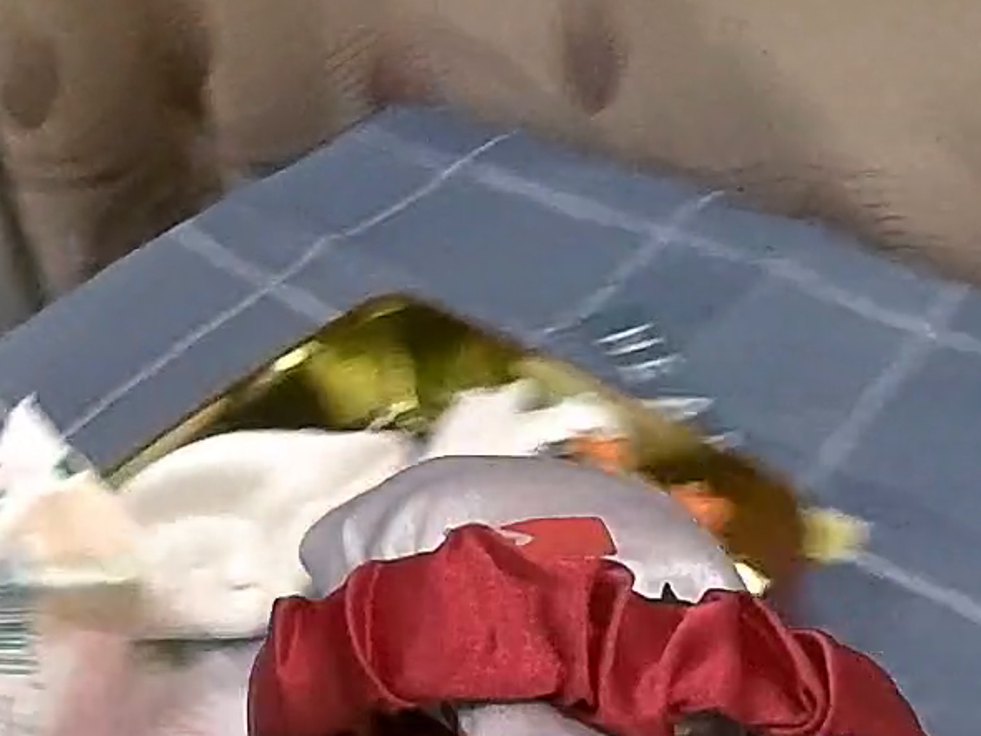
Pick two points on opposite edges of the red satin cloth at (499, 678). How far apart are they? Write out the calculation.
True size ≈ 7.4 cm
Endpoints: (263, 647), (925, 735)
Size in the image = √((925 - 263)² + (735 - 647)²) = 668 px
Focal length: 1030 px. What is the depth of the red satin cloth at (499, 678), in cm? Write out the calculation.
Depth = focal length · true size / size in the image = 1030 · 7.4 / 668 = 11.4 cm
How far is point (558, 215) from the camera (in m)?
0.461
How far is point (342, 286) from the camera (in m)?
0.422
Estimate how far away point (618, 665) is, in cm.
10.1
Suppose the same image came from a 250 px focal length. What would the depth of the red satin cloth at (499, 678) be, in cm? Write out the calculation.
Depth = focal length · true size / size in the image = 250 · 7.4 / 668 = 2.8 cm
